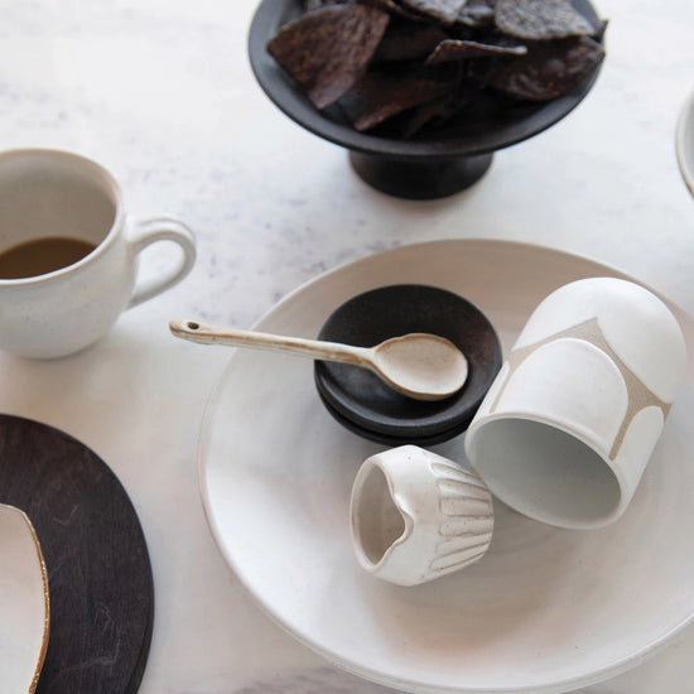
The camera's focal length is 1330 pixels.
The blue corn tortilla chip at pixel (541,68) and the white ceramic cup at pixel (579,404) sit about 21.0 centimeters from each other.
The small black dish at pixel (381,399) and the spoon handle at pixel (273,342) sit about 5.7 centimeters from each other.
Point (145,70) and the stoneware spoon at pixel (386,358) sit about 30.8 centimeters from each other.
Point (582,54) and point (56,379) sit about 31.1 centimeters from each other.
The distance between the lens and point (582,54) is 67.0 centimeters.
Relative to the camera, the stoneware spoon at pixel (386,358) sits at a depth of 61.1 centimeters.
